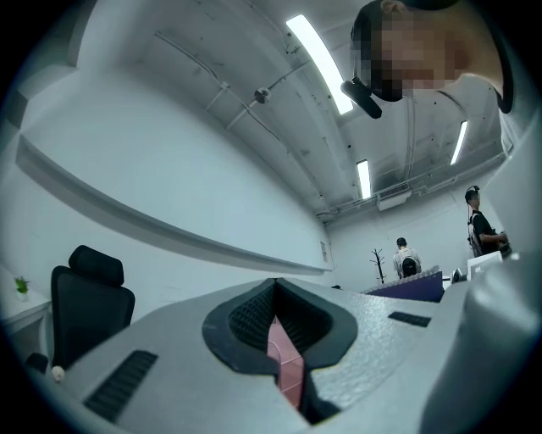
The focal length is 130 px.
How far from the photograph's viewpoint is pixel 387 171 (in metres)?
2.663

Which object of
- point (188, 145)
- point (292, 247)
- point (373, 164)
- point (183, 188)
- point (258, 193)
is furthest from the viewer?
point (373, 164)

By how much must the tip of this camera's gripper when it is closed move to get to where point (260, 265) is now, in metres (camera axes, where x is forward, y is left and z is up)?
(1.439, 0.152, -0.579)

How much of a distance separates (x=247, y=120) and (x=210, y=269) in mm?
2010

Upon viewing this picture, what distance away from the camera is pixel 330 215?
13.207ft

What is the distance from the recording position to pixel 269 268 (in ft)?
5.485

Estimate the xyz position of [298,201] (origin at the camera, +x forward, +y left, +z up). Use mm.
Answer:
(3045, -649, 354)

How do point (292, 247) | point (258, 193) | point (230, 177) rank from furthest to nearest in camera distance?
point (292, 247), point (258, 193), point (230, 177)

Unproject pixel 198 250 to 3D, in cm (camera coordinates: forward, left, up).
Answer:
(100.7, 63.9, -30.3)

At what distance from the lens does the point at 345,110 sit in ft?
3.895

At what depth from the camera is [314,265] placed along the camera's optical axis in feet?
8.537

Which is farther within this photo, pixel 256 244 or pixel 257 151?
pixel 257 151

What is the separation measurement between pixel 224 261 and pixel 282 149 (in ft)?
6.469

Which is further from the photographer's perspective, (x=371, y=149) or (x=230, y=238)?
(x=371, y=149)

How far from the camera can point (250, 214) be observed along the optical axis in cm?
150.0

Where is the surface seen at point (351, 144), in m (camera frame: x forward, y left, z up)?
(2.206, -1.649, 1.488)

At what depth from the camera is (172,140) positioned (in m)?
0.917

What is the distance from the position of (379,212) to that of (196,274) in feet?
16.070

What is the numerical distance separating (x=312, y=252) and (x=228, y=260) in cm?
209.5

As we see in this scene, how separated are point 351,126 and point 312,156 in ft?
3.185

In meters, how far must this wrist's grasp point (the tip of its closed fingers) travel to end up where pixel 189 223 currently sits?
1.010

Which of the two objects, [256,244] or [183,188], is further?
[256,244]

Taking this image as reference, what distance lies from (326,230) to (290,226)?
270.8cm

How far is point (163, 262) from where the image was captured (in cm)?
74.5

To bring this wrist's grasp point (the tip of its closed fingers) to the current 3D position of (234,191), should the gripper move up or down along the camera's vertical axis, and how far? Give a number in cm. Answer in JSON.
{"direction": "up", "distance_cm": 32.5}

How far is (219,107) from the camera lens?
1396 millimetres

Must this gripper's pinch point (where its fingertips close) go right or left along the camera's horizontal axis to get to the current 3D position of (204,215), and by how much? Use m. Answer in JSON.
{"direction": "left", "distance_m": 0.583}
